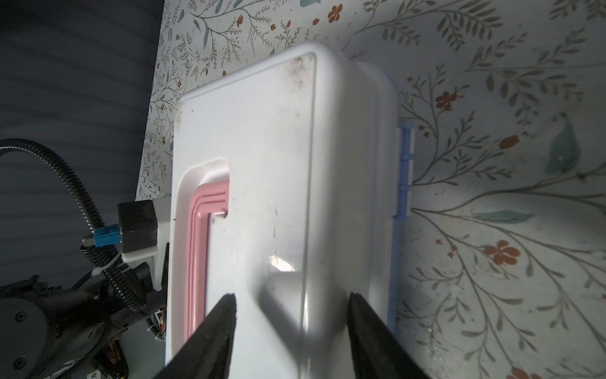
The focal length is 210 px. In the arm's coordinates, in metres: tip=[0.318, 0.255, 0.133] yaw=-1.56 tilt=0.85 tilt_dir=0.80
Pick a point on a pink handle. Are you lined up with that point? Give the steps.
Pink handle: at (211, 195)
Where the gripper would land, going straight down: (290, 306)
Error right in the picture ≈ -0.064 m
Error up in the picture ≈ 0.048 m
Picture right, in the arm's axes = (cos(yaw), sin(yaw)) = (cos(-1.56), sin(-1.56)) = (0.011, -1.000)
Picture up, in the arm's axes = (-sin(yaw), cos(yaw)) = (1.000, 0.011)
Move = error right · picture right + error up · picture up = -0.064 · (0.011, -1.000) + 0.048 · (1.000, 0.011) = (0.047, 0.065) m
Target = tip + move = (0.318, 0.255) + (0.047, 0.065) = (0.365, 0.320) m
Distance to move = √(0.047² + 0.065²) = 0.080 m
Lined up (within 0.02 m)? 0.080 ≥ 0.02, so no
